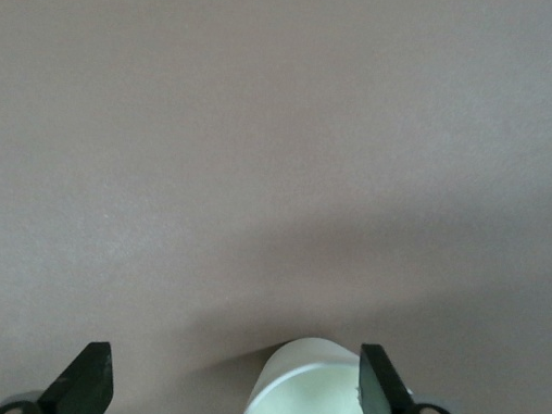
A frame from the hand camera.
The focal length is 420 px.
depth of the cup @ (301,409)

Depth: 229mm.

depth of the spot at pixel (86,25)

Depth: 241mm.

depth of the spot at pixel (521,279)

Depth: 243mm.

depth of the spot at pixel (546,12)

Depth: 257mm.

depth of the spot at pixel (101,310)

Depth: 229mm.

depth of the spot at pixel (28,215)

Depth: 231mm.

